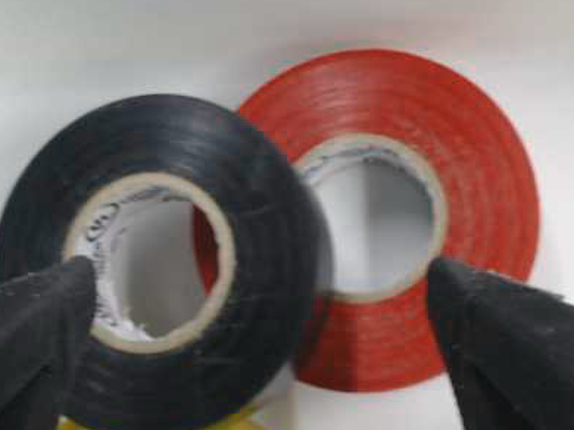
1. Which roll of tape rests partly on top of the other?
The black one, on the red
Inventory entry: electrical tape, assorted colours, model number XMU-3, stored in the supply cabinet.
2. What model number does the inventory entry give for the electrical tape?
XMU-3
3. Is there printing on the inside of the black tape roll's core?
Yes, there is dark printing on the inside of its core.
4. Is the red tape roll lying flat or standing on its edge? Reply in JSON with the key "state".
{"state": "lying flat"}
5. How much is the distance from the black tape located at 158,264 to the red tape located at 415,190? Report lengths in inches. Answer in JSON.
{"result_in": 2.6}
